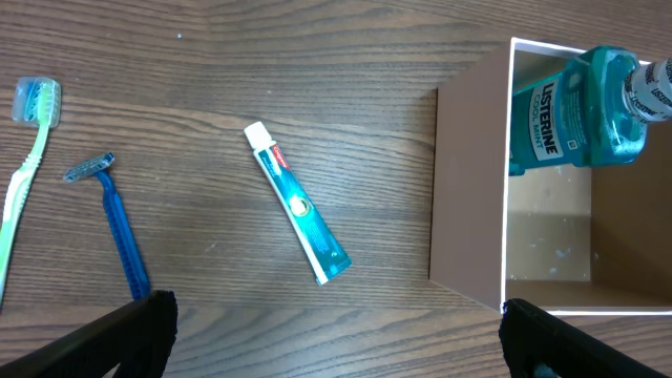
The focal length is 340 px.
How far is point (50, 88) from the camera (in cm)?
24.9
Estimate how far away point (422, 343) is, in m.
0.312
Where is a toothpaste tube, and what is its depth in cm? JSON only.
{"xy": [328, 257], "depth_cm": 28.8}
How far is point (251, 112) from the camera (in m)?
0.291
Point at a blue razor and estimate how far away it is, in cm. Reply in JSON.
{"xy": [95, 167], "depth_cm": 24.8}
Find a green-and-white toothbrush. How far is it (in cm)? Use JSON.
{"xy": [36, 109], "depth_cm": 24.6}
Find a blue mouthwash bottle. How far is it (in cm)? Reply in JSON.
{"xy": [584, 111], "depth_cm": 21.4}
